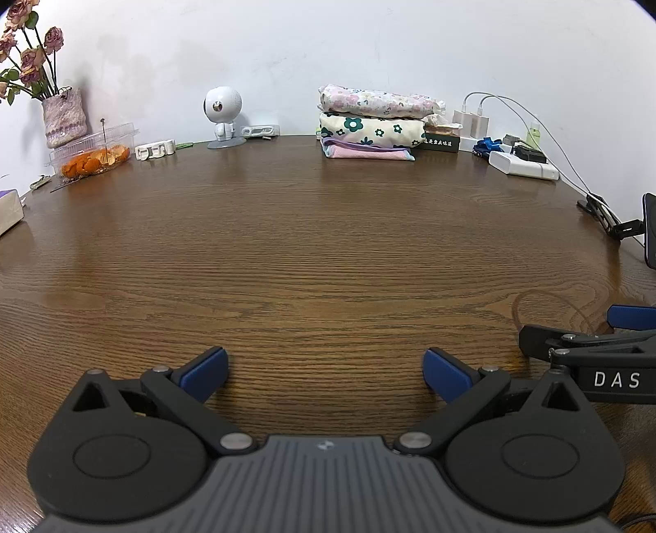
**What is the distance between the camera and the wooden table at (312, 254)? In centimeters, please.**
about 23.9 cm

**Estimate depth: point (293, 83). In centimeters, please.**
about 57.1 cm

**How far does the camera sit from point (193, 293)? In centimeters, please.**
about 19.9 cm

